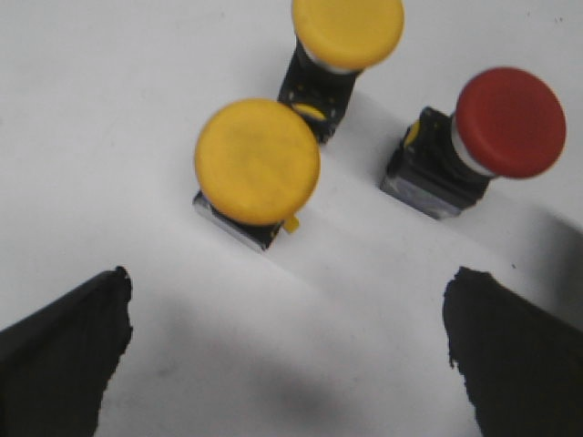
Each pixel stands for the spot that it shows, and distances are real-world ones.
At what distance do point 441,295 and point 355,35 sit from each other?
0.127m

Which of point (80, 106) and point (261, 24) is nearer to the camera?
point (80, 106)

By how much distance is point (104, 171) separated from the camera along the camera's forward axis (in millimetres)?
199

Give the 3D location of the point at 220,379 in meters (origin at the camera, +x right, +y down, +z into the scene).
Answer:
(-0.030, 0.075, 0.187)

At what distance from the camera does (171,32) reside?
0.719 ft

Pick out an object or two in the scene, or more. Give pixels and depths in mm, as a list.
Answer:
- red button (510, 120): 150 mm

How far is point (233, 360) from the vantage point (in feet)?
0.623

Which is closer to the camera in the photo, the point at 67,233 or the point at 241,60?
the point at 67,233

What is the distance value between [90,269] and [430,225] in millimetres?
155

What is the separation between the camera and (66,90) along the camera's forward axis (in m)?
0.205

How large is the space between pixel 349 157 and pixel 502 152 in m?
0.083

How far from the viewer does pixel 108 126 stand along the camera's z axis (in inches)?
8.04

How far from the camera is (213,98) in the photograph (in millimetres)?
215

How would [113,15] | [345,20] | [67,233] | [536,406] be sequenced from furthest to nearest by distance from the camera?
[113,15], [67,233], [345,20], [536,406]

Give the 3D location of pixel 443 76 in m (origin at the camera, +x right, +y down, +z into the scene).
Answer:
(0.080, -0.065, 0.237)

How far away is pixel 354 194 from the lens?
21.5 cm

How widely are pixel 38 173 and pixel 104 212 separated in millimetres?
33

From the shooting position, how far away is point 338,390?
0.635 feet
